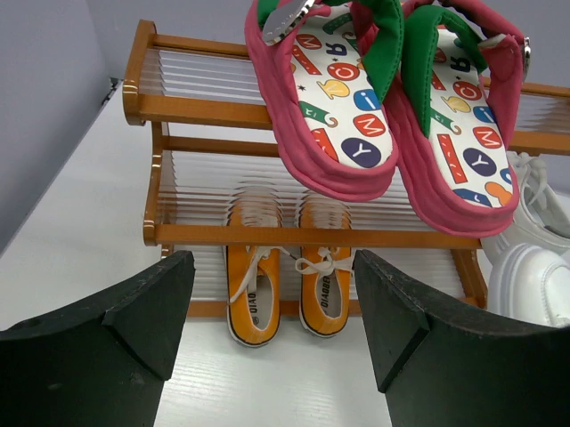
the orange shoe seen at (x=325, y=267) lateral side: right
fingers closest to the pink shoe seen at (x=333, y=135) or the white sneaker seen at (x=541, y=222): the pink shoe
the orange shoe seen at (x=325, y=267) depth: 45cm
